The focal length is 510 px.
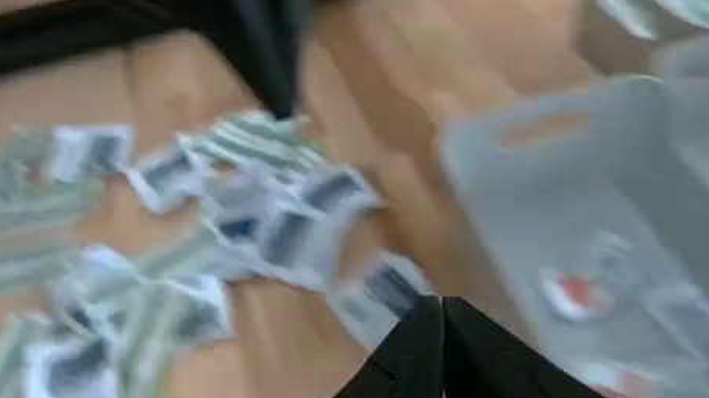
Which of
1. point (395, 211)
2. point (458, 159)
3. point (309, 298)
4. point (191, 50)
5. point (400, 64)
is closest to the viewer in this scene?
point (458, 159)

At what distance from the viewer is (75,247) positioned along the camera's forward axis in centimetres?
33.1

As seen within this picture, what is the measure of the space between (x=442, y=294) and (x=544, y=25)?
283 millimetres

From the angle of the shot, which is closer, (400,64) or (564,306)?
(564,306)

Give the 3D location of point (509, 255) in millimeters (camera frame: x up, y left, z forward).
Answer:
(-34, -93, 295)

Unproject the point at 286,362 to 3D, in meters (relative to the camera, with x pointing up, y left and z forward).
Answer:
(-0.089, 0.036, 0.272)

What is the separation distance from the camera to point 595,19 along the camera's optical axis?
380 millimetres

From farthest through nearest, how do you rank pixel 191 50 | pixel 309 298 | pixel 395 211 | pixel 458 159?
pixel 191 50, pixel 395 211, pixel 309 298, pixel 458 159

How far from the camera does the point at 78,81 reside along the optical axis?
0.441 m

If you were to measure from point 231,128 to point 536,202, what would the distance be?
222mm

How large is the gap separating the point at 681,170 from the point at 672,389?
119mm

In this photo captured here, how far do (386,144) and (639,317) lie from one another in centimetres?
20.0

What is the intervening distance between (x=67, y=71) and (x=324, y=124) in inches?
9.27

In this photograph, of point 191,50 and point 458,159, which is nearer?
point 458,159

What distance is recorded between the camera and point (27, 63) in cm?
45.4

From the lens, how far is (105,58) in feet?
1.506

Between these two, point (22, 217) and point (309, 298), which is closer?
point (309, 298)

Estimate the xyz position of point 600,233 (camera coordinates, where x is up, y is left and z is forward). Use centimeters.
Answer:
(-2.1, -15.2, 29.8)

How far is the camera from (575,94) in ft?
0.886

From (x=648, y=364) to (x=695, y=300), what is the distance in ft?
0.164

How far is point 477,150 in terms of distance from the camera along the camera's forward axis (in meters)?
0.275

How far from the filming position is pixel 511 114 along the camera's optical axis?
0.870 ft

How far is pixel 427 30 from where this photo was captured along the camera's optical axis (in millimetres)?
448
